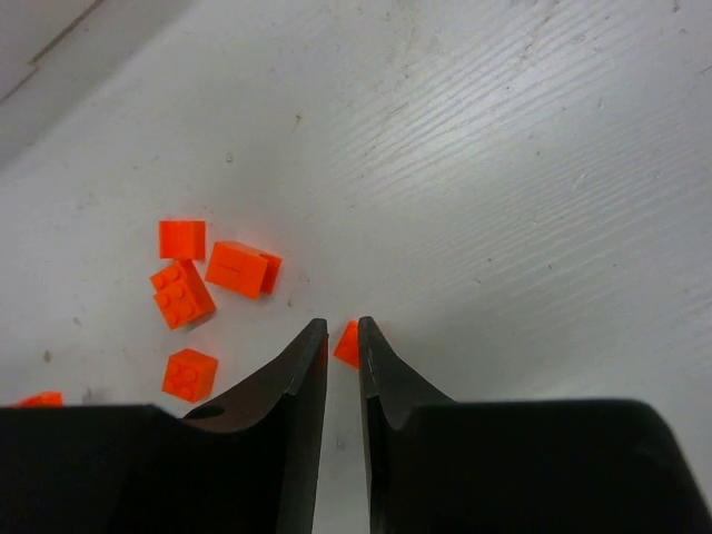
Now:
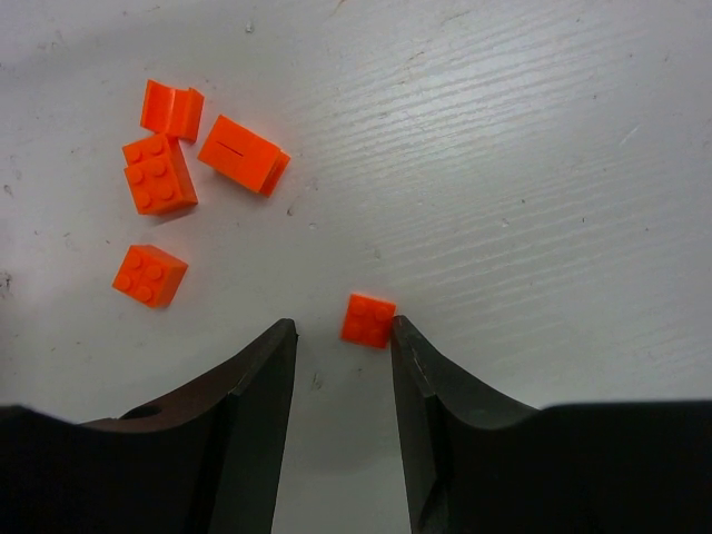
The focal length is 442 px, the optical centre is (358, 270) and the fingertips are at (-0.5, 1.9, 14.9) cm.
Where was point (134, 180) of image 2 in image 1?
[162, 304]
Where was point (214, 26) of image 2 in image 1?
[202, 163]
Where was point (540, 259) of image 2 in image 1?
[517, 309]
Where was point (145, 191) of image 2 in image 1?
[171, 312]
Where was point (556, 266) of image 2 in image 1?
[534, 312]
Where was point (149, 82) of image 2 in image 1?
[160, 222]
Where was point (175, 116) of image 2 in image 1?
[184, 243]
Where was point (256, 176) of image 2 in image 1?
[253, 285]
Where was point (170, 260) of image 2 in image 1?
[203, 361]
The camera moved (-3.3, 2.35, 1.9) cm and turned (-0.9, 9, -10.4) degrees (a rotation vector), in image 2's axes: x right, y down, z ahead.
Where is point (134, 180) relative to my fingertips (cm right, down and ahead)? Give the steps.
Same point in image 1: (162, 304)
Lens distortion: small
Corrected for the turn = (162, 304) rotated by (0.9, -9, 10.4) degrees = (70, 254)
Disparity in y = 254 - 180 = 74 px
Pixels from centre = 254 - 270 = -16 px
Depth = (focal length · move down - pixels from centre · move ahead) / disparity = (442 · 2.35 - (-16) · 1.9) / 74 = (1038.7 - (-30.4)) / 74 = 1069.1 / 74 = 14.4 cm
Right of the camera = (x - centre x) · depth / focal length = (134 - 358) · 14.4 / 442 = -7.3 cm
Down from the camera = (y - centre y) · depth / focal length = (180 - 270) · 14.4 / 442 = -2.9 cm
From the fingertips = (right, down, depth) - fingertips = (-7.3, -2.9, 14.4) - (-0.5, 1.9, 14.9) = (-6.8, -4.8, -0.5) cm
Between the fingers? no
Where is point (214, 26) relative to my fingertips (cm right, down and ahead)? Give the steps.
Same point in image 1: (202, 163)
Lens distortion: small
Corrected for the turn = (202, 163) rotated by (0.9, -9, 10.4) degrees = (143, 113)
Disparity in y = 113 - 26 = 87 px
Pixels from centre = 113 - 270 = -157 px
Depth = (focal length · move down - pixels from centre · move ahead) / disparity = (442 · 2.35 - (-157) · 1.9) / 87 = (1038.7 - (-298.3)) / 87 = 1337 / 87 = 15.4 cm
Right of the camera = (x - centre x) · depth / focal length = (214 - 358) · 15.4 / 442 = -5.0 cm
Down from the camera = (y - centre y) · depth / focal length = (26 - 270) · 15.4 / 442 = -8.5 cm
From the fingertips = (right, down, depth) - fingertips = (-5.0, -8.5, 15.4) - (-0.5, 1.9, 14.9) = (-4.5, -10.4, 0.5) cm
Between the fingers? no
